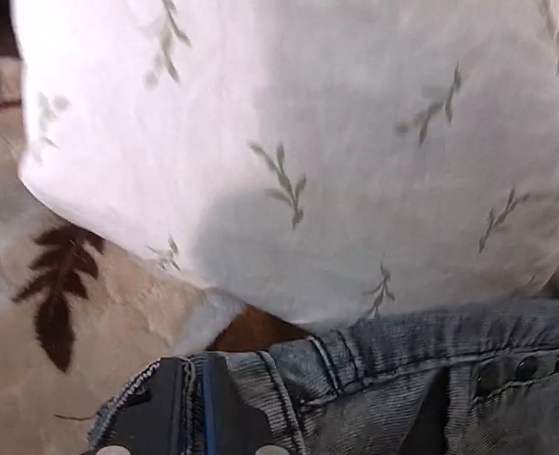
What's the depth to the white leaf-print pillow at (339, 53) in mm? If something is missing from the image, reply "NOT_FOUND".
That's 109 mm.
In this picture, how far from the camera is the surface at (156, 63) in mm?
Approximately 109 mm.
